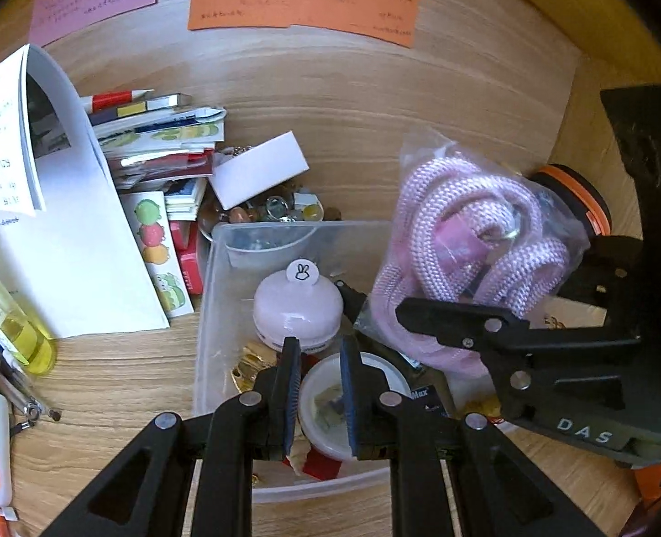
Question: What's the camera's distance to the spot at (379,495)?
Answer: I'd say 127 mm.

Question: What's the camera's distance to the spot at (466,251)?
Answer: I'd say 98 mm.

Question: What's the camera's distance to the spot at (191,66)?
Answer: I'd say 170 mm.

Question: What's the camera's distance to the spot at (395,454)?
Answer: I'd say 60 mm.

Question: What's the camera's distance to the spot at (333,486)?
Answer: I'd say 78 mm.

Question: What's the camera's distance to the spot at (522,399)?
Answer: I'd say 64 mm.

